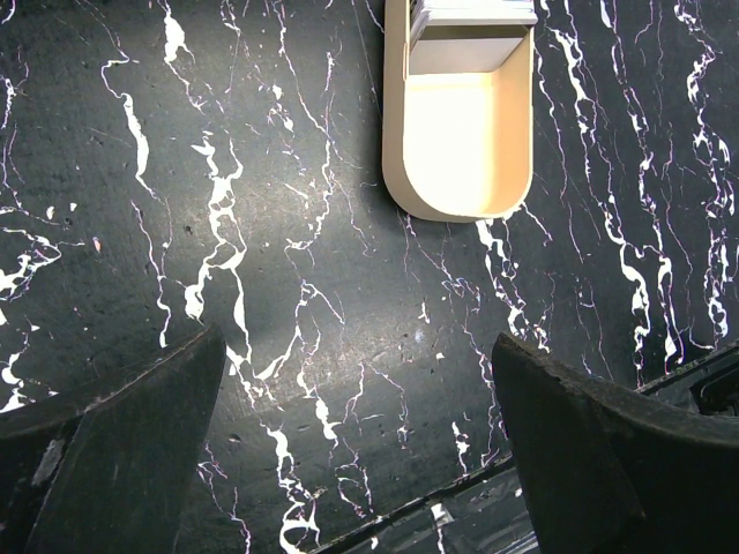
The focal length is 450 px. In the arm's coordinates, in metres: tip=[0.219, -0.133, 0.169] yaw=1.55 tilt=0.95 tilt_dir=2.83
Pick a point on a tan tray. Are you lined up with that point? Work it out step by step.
Tan tray: pixel (457, 164)
Going straight down, the gripper lands at: (268, 314)
Gap right in the picture ~ 0.139 m
Gap up in the picture ~ 0.112 m
Picture right, in the arm's axes = (cos(yaw), sin(yaw)) = (cos(1.55), sin(1.55)) = (0.021, 1.000)
Picture up, in the arm's axes = (-sin(yaw), cos(yaw)) = (-1.000, 0.021)
Move = gap right * picture right + gap up * picture up = 0.139 * (0.021, 1.000) + 0.112 * (-1.000, 0.021) = (-0.109, 0.141) m
New position = tip + move = (0.219, -0.133) + (-0.109, 0.141) = (0.110, 0.008) m
Distance to move = sqrt((-0.109)**2 + 0.141**2) = 0.178 m
Lined up (within 0.02 m)? 0.178 >= 0.02, so no
